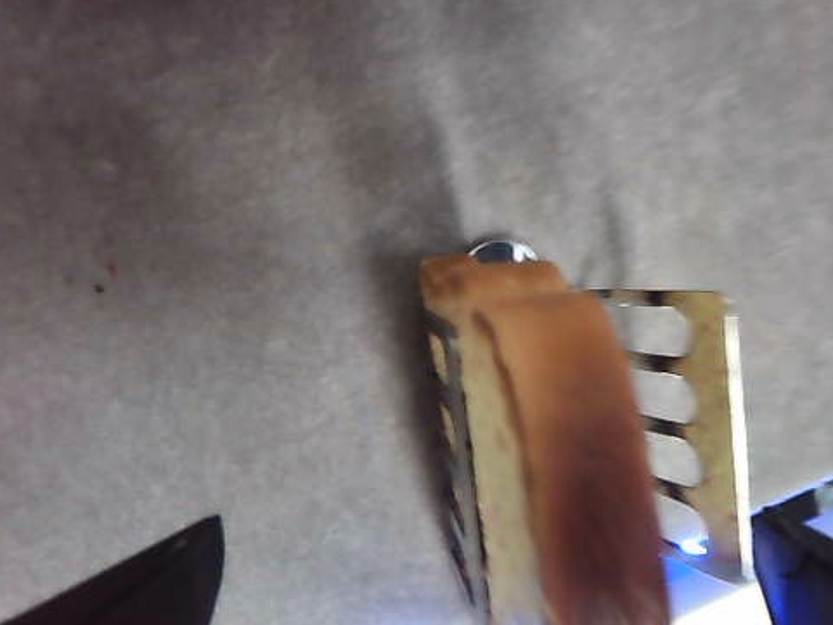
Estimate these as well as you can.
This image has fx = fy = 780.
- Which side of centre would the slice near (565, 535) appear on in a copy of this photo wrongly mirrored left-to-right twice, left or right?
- Right
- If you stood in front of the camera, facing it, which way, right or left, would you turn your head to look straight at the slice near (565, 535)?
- Left
